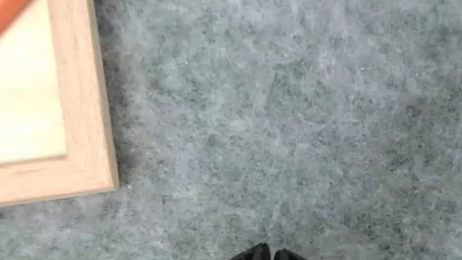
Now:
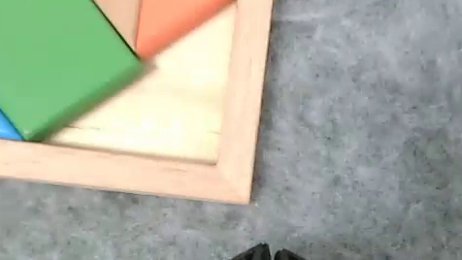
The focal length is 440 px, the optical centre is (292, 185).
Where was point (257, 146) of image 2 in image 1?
[114, 126]
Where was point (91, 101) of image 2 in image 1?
out of view
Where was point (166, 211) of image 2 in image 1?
[38, 218]
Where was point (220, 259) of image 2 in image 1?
[108, 251]
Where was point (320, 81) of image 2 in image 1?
[167, 42]
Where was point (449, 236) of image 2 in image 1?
[344, 167]
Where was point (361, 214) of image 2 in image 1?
[246, 169]
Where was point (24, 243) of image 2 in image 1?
out of view
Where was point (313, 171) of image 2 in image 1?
[183, 137]
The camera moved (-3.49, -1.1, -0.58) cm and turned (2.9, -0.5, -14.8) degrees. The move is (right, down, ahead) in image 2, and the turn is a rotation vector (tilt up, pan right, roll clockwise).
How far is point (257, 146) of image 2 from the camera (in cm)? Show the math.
In image 1: (114, 126)
Lens distortion: small
Without the rotation = (114, 126) rotated by (-2.9, 0.5, 14.8) degrees = (138, 106)
Shift in x = 138 - 257 = -119 px
Pixels from centre = 138 - 292 = -154 px
Depth = (focal length * move right - pixels from centre * move ahead) / shift = (440 * (-3.49) - (-154) * (-0.58)) / (-119) = (-1535.6 - 89.32) / (-119) = -1624.92 / (-119) = 13.7 cm
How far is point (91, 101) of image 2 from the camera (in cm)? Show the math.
In image 1: out of view, so can't triangulate
Depth by eye ≈ 12.7 cm
